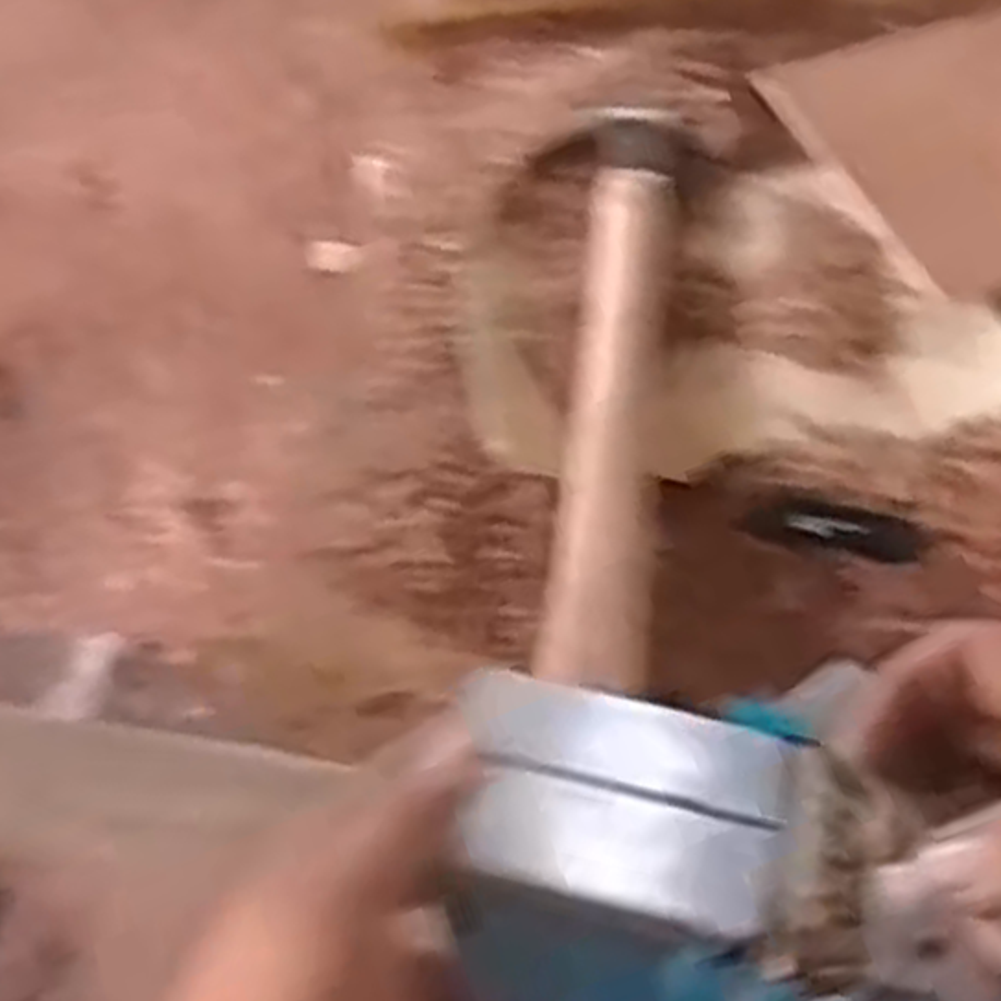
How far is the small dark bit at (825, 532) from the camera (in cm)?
76.5
